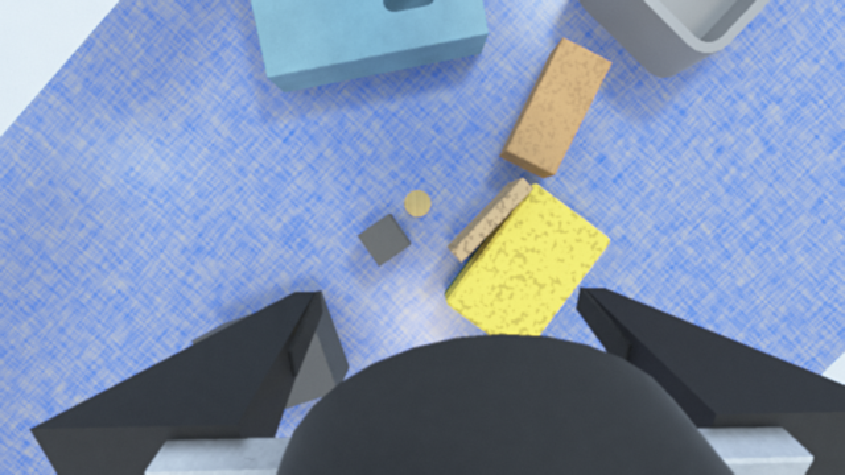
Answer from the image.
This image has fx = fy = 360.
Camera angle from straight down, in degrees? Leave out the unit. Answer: 4
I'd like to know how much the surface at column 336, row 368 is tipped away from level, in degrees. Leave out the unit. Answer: 88
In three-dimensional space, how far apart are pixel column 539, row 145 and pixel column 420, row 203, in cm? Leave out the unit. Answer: 9
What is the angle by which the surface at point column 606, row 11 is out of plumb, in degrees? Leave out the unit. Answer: 0
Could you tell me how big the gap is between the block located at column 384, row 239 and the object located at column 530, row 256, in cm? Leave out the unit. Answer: 4
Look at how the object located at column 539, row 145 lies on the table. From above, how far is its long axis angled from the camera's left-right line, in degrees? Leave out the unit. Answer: 64
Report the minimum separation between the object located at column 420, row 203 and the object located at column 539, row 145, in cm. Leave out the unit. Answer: 6
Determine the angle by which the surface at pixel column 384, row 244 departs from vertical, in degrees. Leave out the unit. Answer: 90
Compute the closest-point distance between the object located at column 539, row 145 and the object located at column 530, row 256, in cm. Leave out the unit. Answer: 1
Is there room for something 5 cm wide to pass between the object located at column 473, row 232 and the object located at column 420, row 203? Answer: No
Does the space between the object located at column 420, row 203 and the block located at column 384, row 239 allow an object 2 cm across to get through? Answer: No
